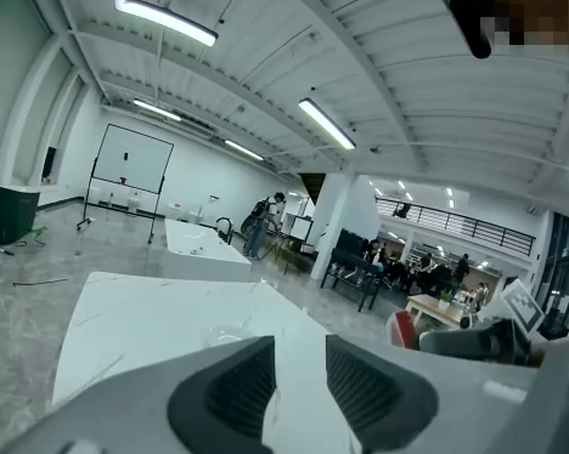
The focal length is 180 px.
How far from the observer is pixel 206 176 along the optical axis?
5.233 m

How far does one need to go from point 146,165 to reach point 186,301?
3315mm

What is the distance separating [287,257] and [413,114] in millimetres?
4157

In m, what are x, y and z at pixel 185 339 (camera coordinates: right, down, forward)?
(-0.235, 0.255, 0.354)

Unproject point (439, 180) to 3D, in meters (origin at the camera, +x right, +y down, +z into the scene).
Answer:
(2.712, -0.892, 2.598)

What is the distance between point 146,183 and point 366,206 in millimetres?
5218

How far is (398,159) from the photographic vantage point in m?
3.143

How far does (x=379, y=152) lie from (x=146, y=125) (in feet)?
18.725

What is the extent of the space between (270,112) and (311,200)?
2659mm

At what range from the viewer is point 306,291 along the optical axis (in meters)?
3.115

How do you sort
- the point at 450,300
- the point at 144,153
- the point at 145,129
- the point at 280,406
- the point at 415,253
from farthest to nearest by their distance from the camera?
1. the point at 415,253
2. the point at 145,129
3. the point at 144,153
4. the point at 450,300
5. the point at 280,406

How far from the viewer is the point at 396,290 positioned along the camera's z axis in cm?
435.3

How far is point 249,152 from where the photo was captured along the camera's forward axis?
16.471ft

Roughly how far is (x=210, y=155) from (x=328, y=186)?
3.540 m

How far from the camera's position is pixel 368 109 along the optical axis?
224.0 cm

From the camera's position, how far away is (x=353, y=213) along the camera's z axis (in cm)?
467.4

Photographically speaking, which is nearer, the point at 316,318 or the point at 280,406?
the point at 280,406

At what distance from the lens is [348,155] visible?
3973 mm

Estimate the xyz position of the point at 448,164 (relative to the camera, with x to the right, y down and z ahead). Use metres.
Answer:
(2.779, -1.152, 2.428)

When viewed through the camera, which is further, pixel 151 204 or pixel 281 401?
pixel 151 204

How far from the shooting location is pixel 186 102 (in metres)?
3.607

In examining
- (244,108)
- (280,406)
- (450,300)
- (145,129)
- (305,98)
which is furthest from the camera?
(145,129)

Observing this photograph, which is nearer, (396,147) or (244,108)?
(396,147)
